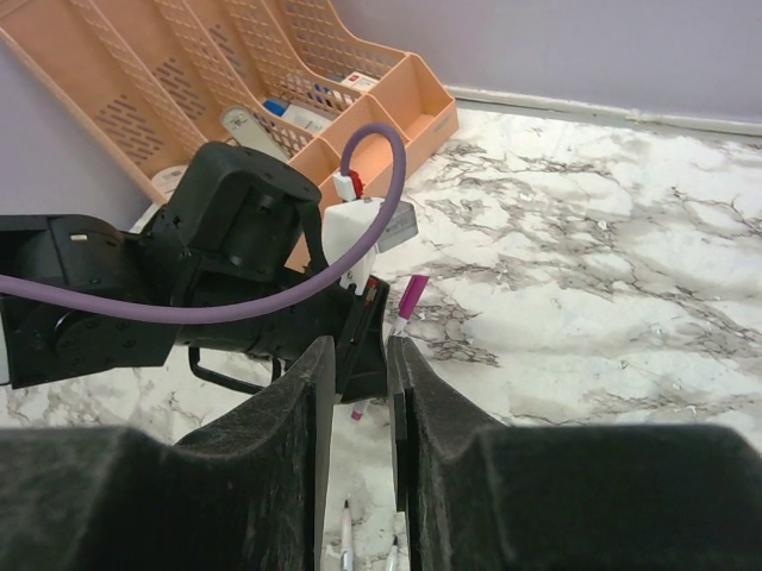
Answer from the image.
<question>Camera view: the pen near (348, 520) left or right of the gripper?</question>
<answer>My answer: left.</answer>
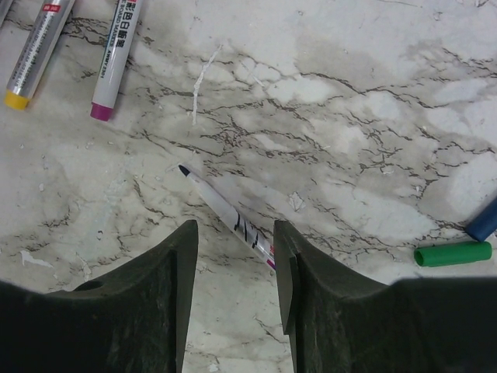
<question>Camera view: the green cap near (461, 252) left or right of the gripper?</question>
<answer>My answer: right.</answer>
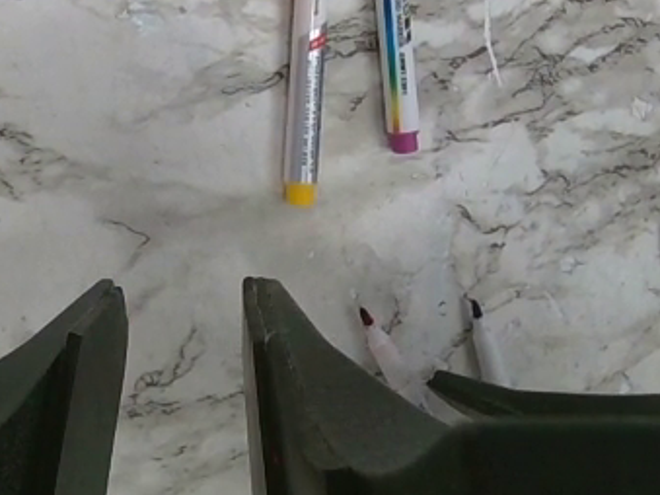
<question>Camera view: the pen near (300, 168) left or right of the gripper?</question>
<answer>My answer: right.</answer>
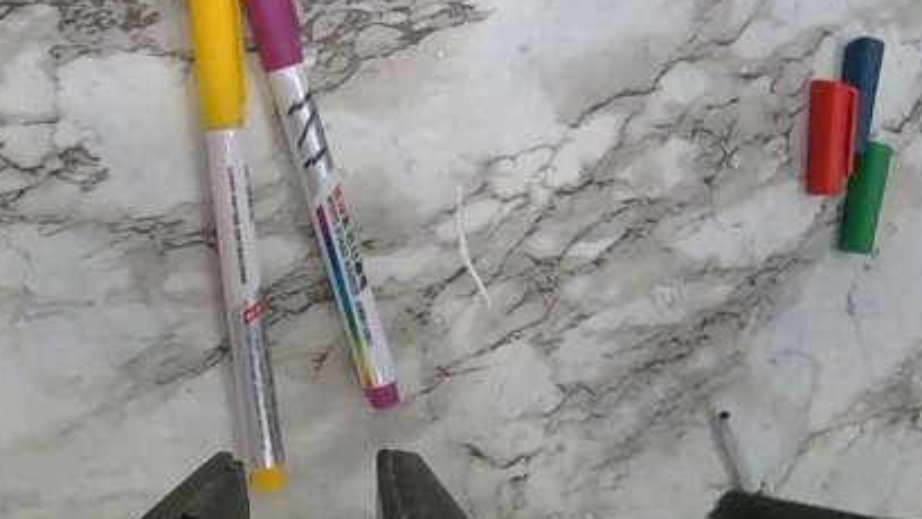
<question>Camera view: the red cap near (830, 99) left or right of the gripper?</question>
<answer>My answer: right.</answer>
